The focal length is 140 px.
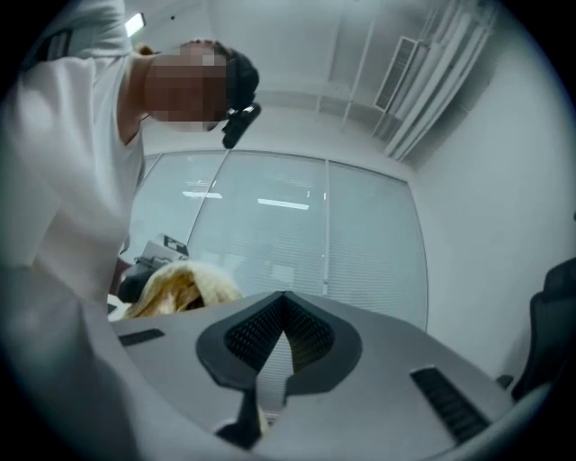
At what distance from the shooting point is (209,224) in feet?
3.39

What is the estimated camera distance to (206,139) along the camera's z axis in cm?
144.4

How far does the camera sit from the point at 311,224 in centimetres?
107.2

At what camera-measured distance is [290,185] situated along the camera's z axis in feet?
3.95

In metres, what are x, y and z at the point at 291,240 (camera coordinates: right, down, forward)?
(0.027, 0.100, 1.016)

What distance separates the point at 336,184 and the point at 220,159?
1.25 metres

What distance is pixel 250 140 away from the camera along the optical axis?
1.44 meters

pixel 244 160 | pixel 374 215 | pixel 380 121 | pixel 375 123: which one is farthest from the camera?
pixel 375 123

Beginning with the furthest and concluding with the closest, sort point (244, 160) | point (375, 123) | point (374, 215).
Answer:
point (375, 123), point (244, 160), point (374, 215)

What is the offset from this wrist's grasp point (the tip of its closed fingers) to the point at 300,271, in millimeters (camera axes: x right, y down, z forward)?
(97, 260, 830)

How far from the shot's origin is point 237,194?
3.763 ft

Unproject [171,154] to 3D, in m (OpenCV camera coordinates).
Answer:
(-1.547, -0.977, 1.346)

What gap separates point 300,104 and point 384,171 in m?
1.71

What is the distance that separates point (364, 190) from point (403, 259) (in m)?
0.76

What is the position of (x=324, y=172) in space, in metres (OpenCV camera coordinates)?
(0.371, -0.555, 1.283)

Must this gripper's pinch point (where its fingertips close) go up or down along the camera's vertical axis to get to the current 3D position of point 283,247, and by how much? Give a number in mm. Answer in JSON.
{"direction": "down", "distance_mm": 92}

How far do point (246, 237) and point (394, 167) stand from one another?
6.385 feet

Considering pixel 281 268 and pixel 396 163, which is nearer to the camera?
pixel 281 268

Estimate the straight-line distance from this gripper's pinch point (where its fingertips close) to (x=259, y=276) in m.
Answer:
0.88

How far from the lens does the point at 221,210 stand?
108.7 cm

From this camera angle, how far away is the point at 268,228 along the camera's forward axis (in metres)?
1.04

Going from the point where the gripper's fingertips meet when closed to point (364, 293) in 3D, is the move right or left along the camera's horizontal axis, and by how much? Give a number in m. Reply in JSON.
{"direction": "right", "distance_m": 0.595}

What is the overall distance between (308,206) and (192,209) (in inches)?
40.75

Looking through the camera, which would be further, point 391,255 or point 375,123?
point 375,123

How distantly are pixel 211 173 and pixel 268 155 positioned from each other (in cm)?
63.0

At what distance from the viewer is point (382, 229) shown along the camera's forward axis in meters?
1.09

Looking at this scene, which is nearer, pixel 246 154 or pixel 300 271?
pixel 300 271
